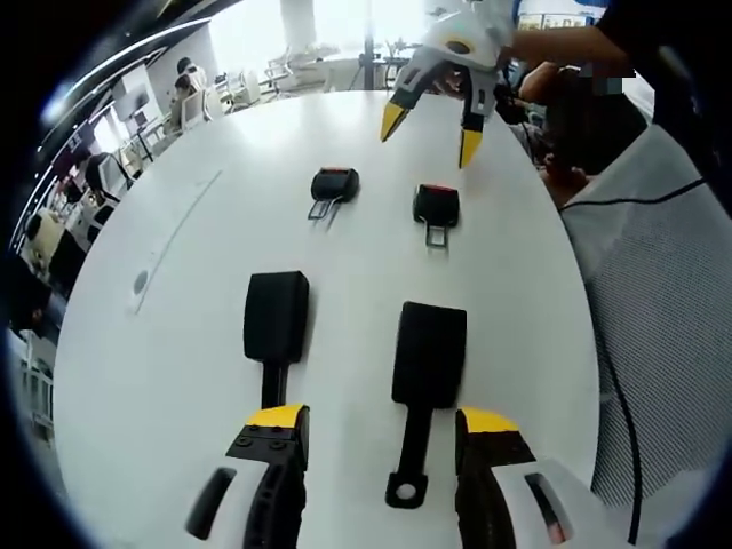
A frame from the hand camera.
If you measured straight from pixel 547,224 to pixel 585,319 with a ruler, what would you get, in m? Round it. 0.13 m
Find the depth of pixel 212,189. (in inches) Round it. 12 in
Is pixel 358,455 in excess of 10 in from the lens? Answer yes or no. No
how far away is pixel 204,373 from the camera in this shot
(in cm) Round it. 17 cm
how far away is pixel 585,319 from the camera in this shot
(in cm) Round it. 19 cm
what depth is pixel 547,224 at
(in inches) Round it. 10 in
